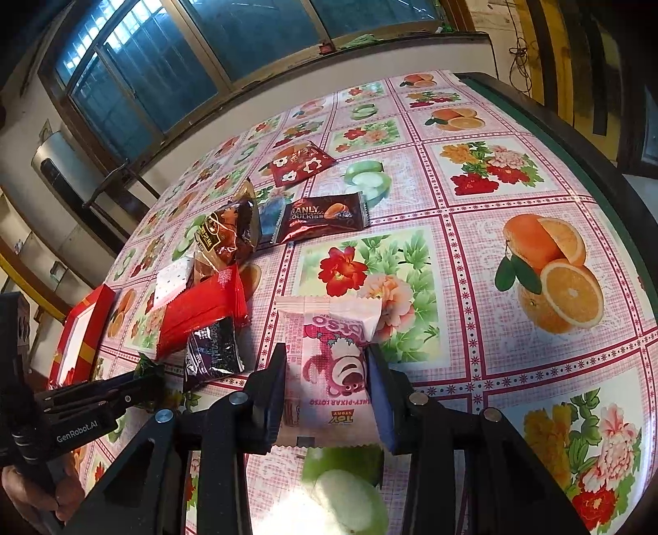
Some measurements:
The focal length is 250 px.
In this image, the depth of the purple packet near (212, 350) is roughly 15.3cm.
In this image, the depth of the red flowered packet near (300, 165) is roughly 26.3cm.
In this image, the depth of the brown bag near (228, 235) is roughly 19.7cm.
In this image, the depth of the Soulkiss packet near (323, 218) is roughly 19.4cm.
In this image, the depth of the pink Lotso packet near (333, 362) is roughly 10.3cm.
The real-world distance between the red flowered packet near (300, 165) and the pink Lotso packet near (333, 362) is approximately 23.3cm.
